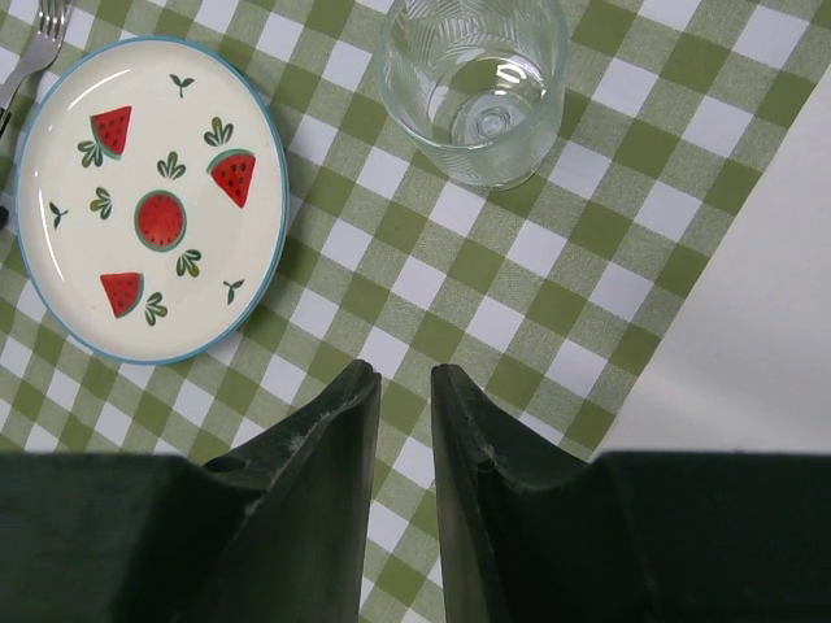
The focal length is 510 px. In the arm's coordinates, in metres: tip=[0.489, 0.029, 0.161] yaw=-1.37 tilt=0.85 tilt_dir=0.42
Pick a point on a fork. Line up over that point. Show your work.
Fork: at (44, 46)
Where the gripper would land: (468, 328)
Error right in the image ≈ -0.302 m
Error up in the image ≈ 0.193 m
Image right, in the arm's axes = (cos(yaw), sin(yaw)) = (cos(-1.37), sin(-1.37)) = (0.199, -0.980)
Image up, in the arm's axes = (-sin(yaw), cos(yaw)) = (0.980, 0.199)
Move = error right × image right + error up × image up = -0.302 × (0.199, -0.980) + 0.193 × (0.980, 0.199) = (0.129, 0.334) m
Target = tip + move = (0.489, 0.029) + (0.129, 0.334) = (0.618, 0.363) m
Distance to move = √(0.129² + 0.334²) = 0.358 m
Lined up to begin with (within 0.02 m)? 0.358 ≥ 0.02, so no
